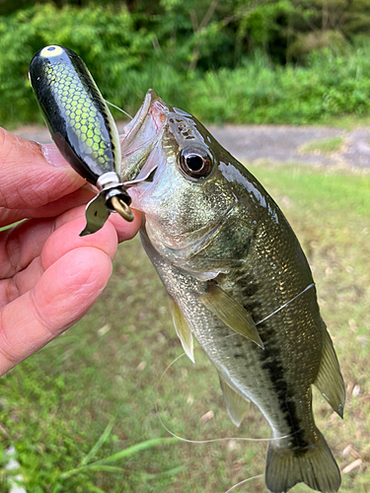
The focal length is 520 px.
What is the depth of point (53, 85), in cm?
16.2
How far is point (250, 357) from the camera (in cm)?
22.5
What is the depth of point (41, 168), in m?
0.20
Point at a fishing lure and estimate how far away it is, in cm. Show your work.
Position in the image: (82, 128)
Edge pixels: (48, 47), (125, 219)
Apparent size = sqrt((125 - 48)^2 + (219 - 47)^2) = 188 px
Actual size: about 5.8 cm
Distance from the camera = focal length * actual size / apparent size = 520 * 5.8 / 188 = 16.0 cm
